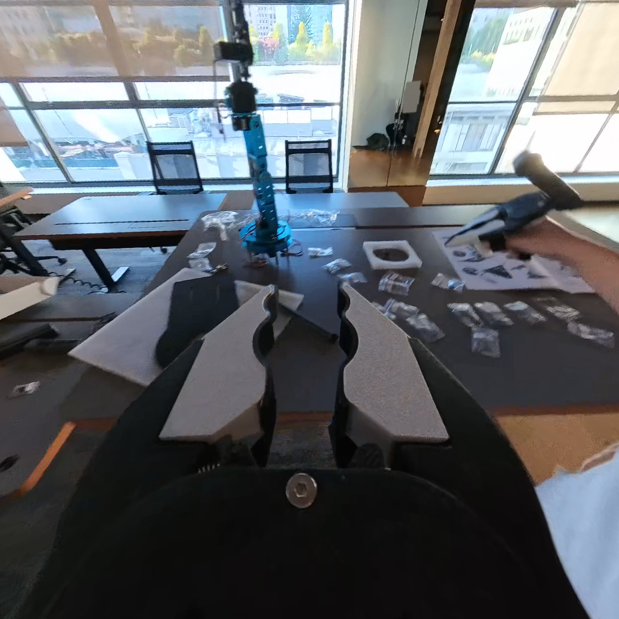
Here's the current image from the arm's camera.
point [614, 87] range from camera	3.091 metres.
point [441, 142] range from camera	3.420 metres.
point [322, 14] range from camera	2.622 metres.
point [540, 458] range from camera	0.947 metres.
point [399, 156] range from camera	2.905 metres.
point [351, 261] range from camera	0.653 metres.
